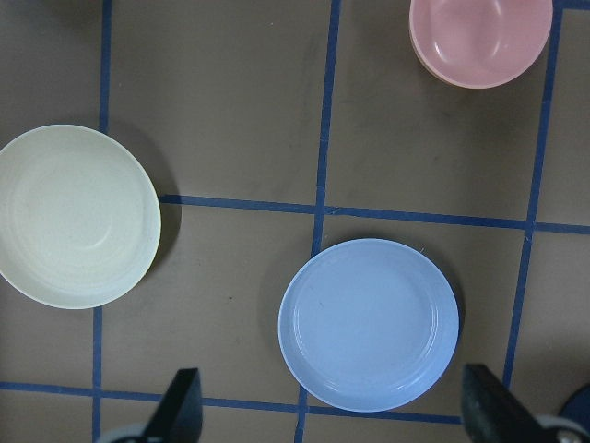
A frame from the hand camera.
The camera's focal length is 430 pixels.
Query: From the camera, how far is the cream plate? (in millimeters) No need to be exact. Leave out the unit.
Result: 478
